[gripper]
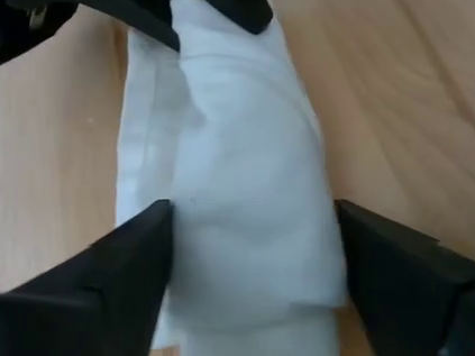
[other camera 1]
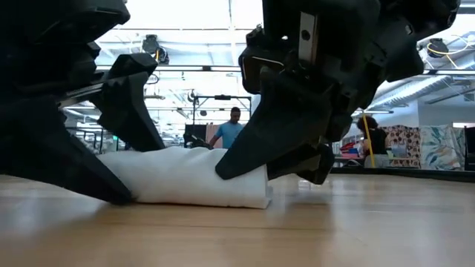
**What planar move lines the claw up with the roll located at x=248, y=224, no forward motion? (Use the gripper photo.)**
That's 2 millimeters to the left and 5 millimeters up.

